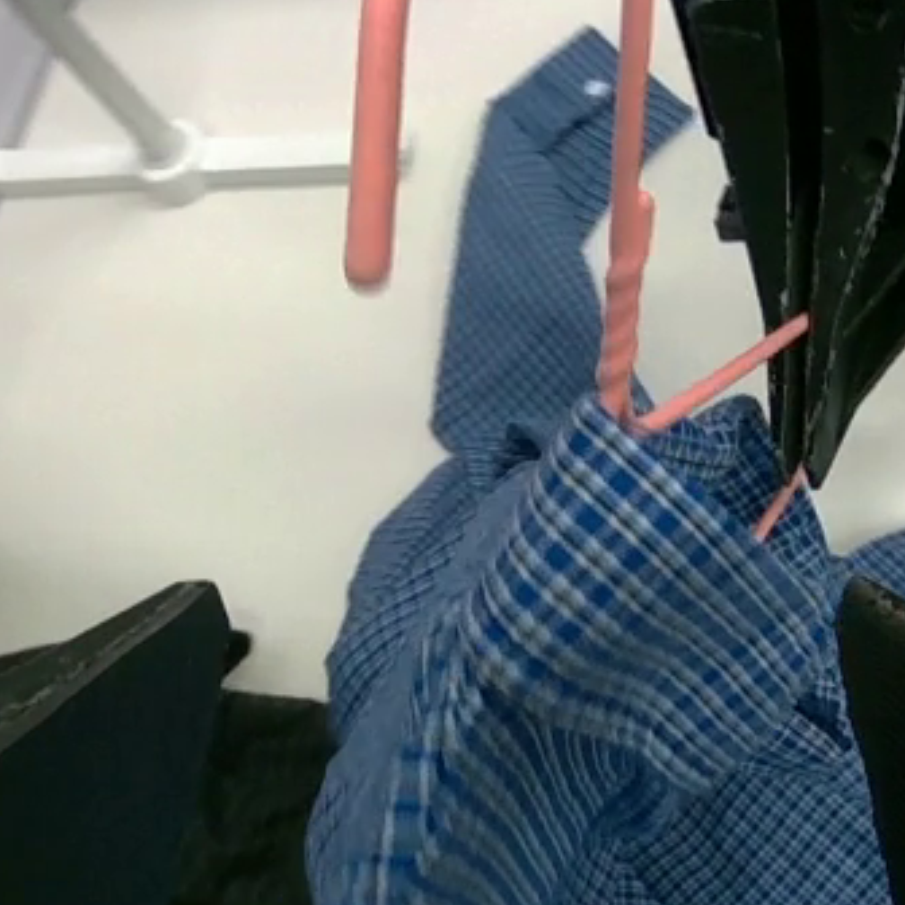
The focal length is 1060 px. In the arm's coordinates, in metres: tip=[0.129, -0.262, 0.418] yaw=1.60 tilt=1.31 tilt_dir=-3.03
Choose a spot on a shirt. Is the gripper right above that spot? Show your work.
Shirt: pixel (634, 715)
Where the gripper would land: (587, 672)
Error right in the image ~ 0.004 m
Error up in the image ~ -0.004 m
Image right, in the arm's axes = (cos(yaw), sin(yaw)) = (cos(1.60), sin(1.60)) = (-0.029, 1.000)
Image up, in the arm's axes = (-sin(yaw), cos(yaw)) = (-1.000, -0.029)
Move = error right * image right + error up * image up = 0.004 * (-0.029, 1.000) + (-0.004) * (-1.000, -0.029) = (0.004, 0.004) m
Goal = tip + move = (0.129, -0.262) + (0.004, 0.004) = (0.133, -0.258) m
Length of the move = sqrt(0.004**2 + 0.004**2) = 0.006 m
Lined up (within 0.02 m)? 0.006 < 0.02, so yes
